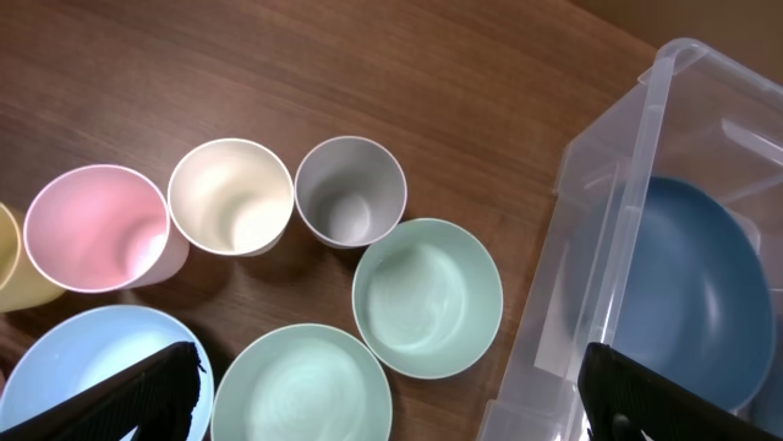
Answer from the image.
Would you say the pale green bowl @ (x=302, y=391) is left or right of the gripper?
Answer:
left
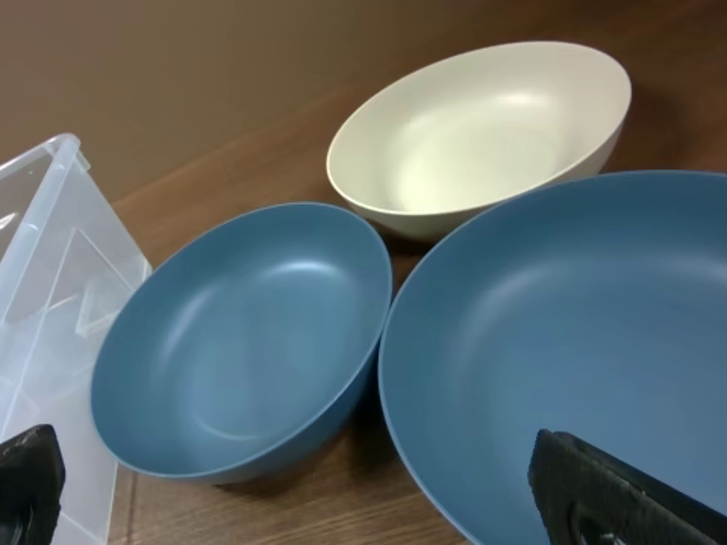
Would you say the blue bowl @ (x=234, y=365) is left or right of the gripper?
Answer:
left
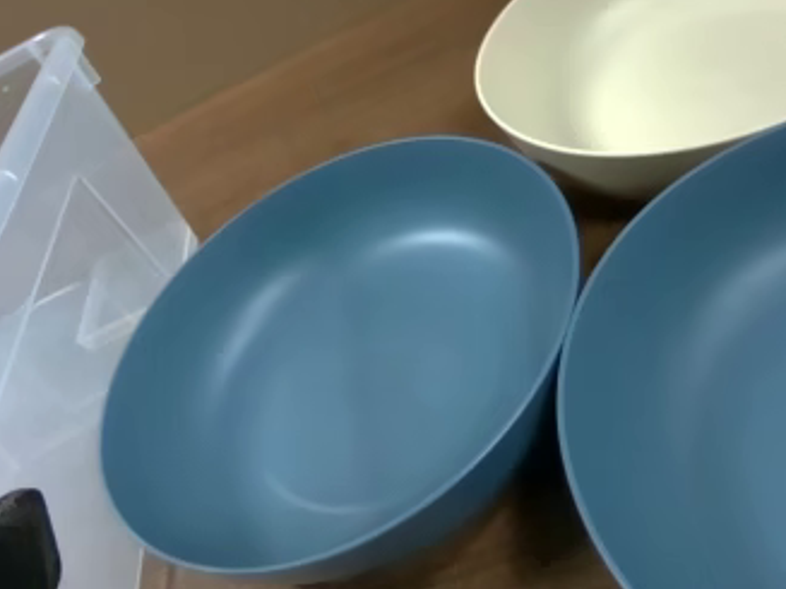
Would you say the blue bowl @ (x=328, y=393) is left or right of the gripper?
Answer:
left
